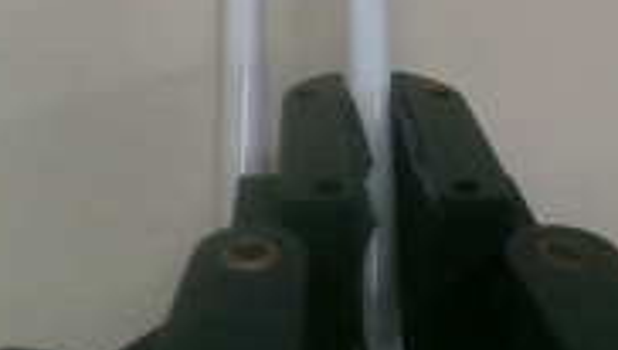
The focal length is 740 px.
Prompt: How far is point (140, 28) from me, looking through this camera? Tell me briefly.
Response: 117 millimetres, roughly.

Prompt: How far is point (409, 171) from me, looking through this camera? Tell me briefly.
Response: 88 millimetres, roughly.

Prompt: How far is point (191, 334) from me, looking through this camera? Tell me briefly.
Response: 63 millimetres, roughly.

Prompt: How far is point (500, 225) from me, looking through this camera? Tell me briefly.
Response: 78 millimetres, roughly.

